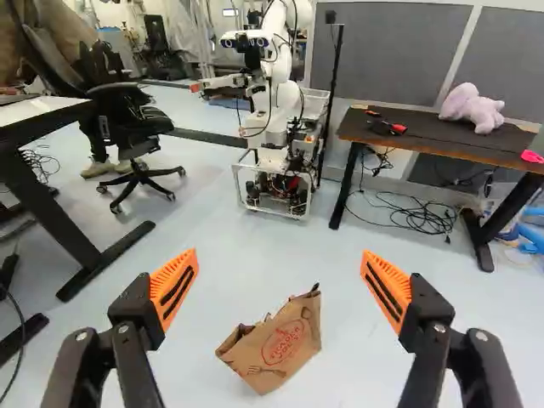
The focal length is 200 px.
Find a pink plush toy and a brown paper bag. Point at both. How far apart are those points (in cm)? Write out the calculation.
Pink plush toy: pixel (473, 110), depth: about 101.0 cm
Brown paper bag: pixel (285, 344), depth: about 71.3 cm
Offset in the image plane: about 138.0 cm
Depth offset = 101.0 - 71.3 = 29.7 cm
Total distance = sqrt(offset in the image plane^2 + depth offset^2) = sqrt(138.0^2 + 29.7^2) = 141.2 cm
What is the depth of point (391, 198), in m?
1.635
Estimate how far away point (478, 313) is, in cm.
96.7
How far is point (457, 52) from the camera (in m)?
1.074
